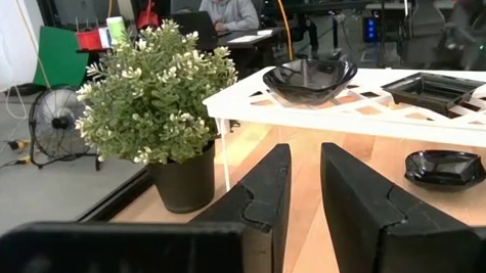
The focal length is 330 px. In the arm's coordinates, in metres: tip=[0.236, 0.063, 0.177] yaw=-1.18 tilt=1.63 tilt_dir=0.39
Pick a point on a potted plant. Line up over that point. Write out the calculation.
Potted plant: at (160, 108)
Where the gripper would land: below the picture
Gap right in the picture ~ -0.123 m
Gap up in the picture ~ 0.197 m
Picture right, in the arm's axes = (cos(yaw), sin(yaw)) = (cos(-1.18), sin(-1.18)) = (0.381, -0.925)
Picture up, in the arm's axes = (-sin(yaw), cos(yaw)) = (0.925, 0.381)
Move = gap right * picture right + gap up * picture up = -0.123 * (0.381, -0.925) + 0.197 * (0.925, 0.381) = (0.135, 0.189) m
Goal = tip + move = (0.236, 0.063) + (0.135, 0.189) = (0.371, 0.252) m
Length of the move = sqrt(0.135**2 + 0.189**2) = 0.232 m
Lined up already (within 0.02 m)? 0.232 >= 0.02, so no
